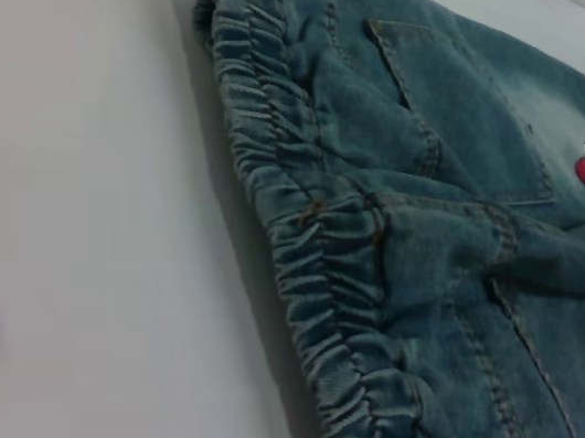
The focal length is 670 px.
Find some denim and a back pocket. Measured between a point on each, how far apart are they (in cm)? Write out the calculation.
Denim: pixel (418, 151), depth ≈ 33.7 cm
Back pocket: pixel (448, 87), depth ≈ 40.3 cm
Gap across the image ≈ 5.2 cm
Depth gap = 40.3 - 33.7 = 6.6 cm
Straight-line distance = √(gap across the image² + depth gap²) = √(5.2² + 6.6²) = 8.4 cm
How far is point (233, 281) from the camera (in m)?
0.259
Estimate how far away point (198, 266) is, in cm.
25.2
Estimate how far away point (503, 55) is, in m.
0.499
